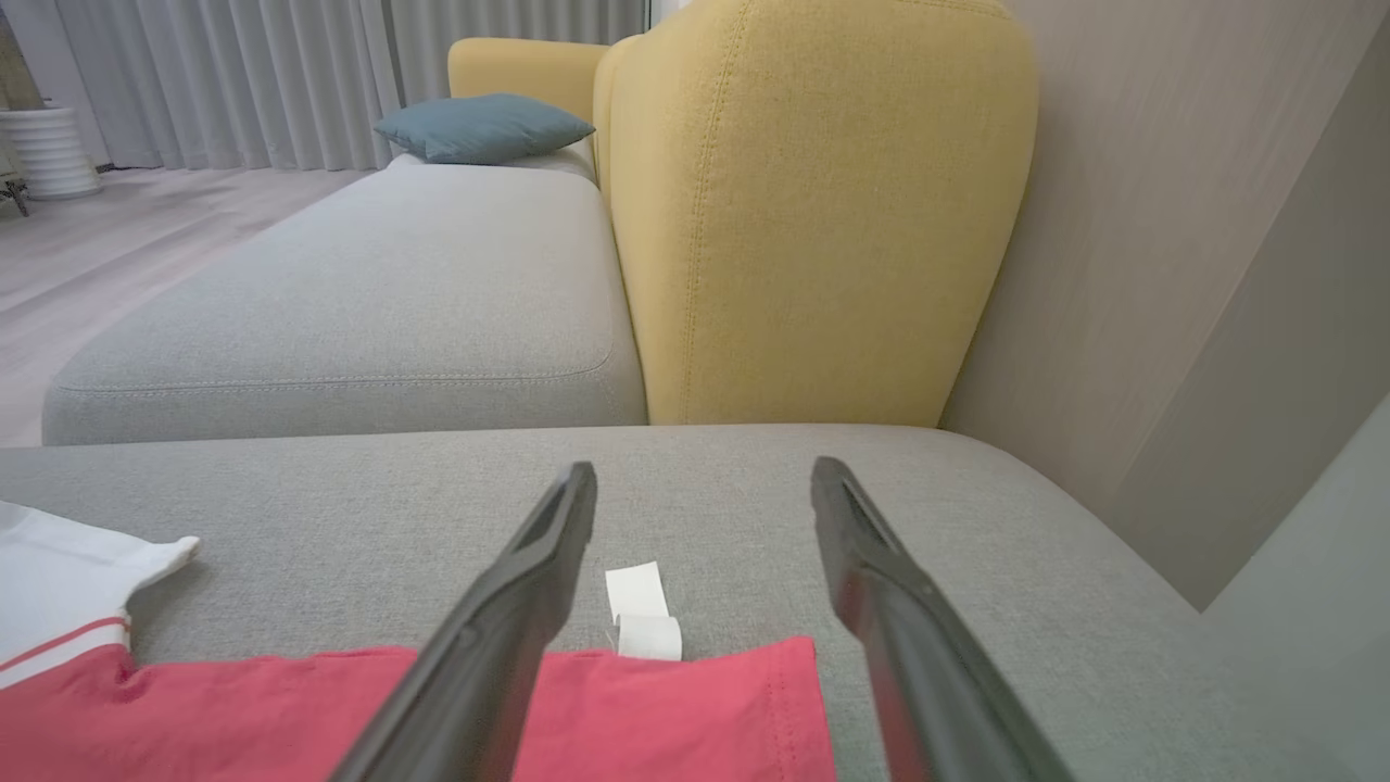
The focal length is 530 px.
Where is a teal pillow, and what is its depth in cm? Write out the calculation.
Location: (490, 128)
Endpoints: (389, 139), (581, 119)
Size in the image = √((581 − 389)² + (139 − 119)²) = 193 px
Physical size ≈ 52.9 cm
Distance = focal length × physical size / size in the image = 530 × 52.9 / 193 = 145.3 cm
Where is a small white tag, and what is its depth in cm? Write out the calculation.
Location: (648, 633)
Endpoints: (619, 636), (681, 639)
Size in the image = √((681 − 619)² + (639 − 636)²) = 62 px
Physical size ≈ 2.6 cm
Distance = focal length × physical size / size in the image = 530 × 2.6 / 62 = 22.2 cm
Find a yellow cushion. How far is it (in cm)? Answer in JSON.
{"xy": [818, 123], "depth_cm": 37.8}
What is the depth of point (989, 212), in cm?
43.4
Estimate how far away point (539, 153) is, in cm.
148.0
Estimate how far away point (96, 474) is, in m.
0.300
